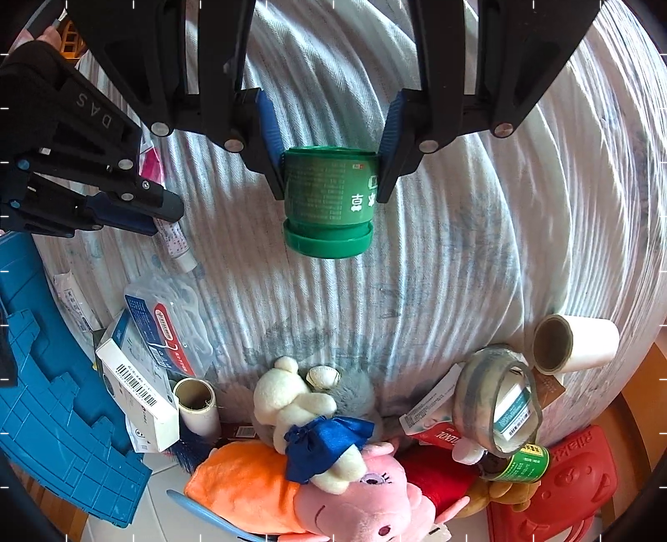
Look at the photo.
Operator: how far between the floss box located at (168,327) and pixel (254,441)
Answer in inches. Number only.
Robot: 5.5
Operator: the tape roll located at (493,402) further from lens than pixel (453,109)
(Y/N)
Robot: Y
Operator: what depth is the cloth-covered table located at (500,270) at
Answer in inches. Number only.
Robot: 5.2
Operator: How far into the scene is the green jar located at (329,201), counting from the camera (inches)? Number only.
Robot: 3.7
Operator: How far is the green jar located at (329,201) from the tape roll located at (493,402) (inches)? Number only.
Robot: 5.8
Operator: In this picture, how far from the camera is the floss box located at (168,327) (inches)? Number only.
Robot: 5.7
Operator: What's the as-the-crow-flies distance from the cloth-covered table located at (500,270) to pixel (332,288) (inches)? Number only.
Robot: 4.1
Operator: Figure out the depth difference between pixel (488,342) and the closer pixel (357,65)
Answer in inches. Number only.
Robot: 2.4
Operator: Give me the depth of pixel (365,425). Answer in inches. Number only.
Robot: 5.6
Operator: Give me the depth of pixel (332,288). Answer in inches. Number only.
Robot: 6.0
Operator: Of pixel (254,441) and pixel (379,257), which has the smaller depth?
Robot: pixel (379,257)
